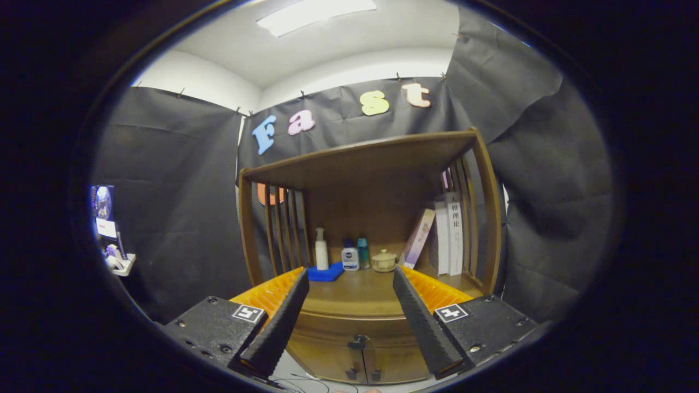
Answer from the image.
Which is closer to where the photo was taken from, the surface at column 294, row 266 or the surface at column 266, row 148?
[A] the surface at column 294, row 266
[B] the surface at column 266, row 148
[A]
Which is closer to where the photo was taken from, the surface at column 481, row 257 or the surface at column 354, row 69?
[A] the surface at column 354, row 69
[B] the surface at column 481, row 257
[B]
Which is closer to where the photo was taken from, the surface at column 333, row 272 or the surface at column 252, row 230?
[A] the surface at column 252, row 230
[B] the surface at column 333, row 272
[A]
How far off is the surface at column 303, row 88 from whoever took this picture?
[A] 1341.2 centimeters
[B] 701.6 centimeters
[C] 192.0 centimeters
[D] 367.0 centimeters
[C]
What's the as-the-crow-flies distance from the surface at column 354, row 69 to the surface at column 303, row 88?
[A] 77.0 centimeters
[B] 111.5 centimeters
[A]
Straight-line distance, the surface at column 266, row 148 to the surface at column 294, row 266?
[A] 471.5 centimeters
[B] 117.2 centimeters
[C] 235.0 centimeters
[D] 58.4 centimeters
[B]
